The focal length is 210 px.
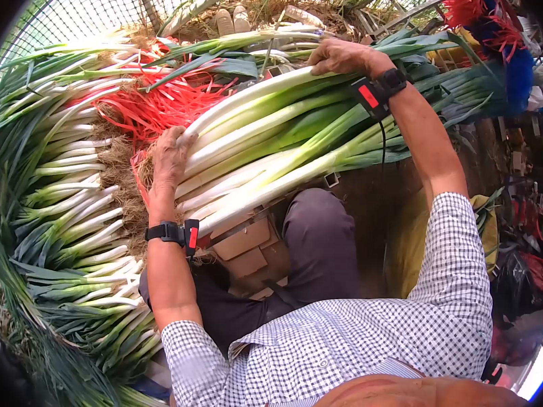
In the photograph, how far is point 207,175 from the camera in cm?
45.9

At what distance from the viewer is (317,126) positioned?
1.408 feet

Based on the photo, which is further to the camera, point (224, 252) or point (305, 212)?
point (224, 252)

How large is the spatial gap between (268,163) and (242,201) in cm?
9.7

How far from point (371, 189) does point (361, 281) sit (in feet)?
1.423

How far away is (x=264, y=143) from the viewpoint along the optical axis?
0.444 m

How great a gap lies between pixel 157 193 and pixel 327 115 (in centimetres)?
38.2

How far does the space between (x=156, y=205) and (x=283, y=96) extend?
33.6 cm

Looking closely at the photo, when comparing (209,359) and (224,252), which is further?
(224,252)

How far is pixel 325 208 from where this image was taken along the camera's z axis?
34.7 cm

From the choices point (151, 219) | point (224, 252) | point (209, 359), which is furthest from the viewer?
point (224, 252)

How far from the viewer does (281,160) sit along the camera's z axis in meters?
0.416

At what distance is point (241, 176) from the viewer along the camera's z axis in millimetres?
439

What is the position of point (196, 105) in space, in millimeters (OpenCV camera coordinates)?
(-301, -393, 731)

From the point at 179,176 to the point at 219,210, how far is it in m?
0.112

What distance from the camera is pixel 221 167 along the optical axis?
455 millimetres

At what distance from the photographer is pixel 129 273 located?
2.124 ft

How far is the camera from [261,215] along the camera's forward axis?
2.065 ft

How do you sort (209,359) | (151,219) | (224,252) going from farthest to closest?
(224,252) → (151,219) → (209,359)

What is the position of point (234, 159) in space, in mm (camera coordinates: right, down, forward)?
(-81, -98, 447)

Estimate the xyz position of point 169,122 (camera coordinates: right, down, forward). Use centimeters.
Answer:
(-41.1, -32.4, 71.8)

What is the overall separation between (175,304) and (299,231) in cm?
24.7
